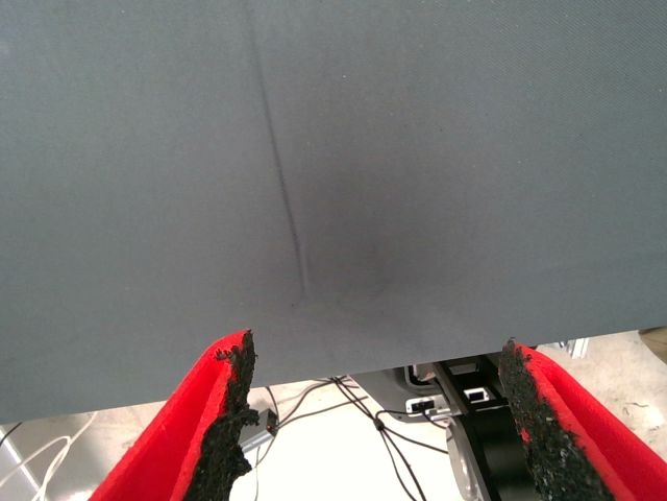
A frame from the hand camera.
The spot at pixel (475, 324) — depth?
Approximately 29.3 centimetres.
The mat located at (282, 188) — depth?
Approximately 24.4 centimetres.
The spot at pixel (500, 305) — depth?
Approximately 28.8 centimetres.
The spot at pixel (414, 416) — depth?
Approximately 108.3 centimetres.
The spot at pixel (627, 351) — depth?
Approximately 146.5 centimetres.
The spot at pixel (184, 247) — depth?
Approximately 25.5 centimetres.
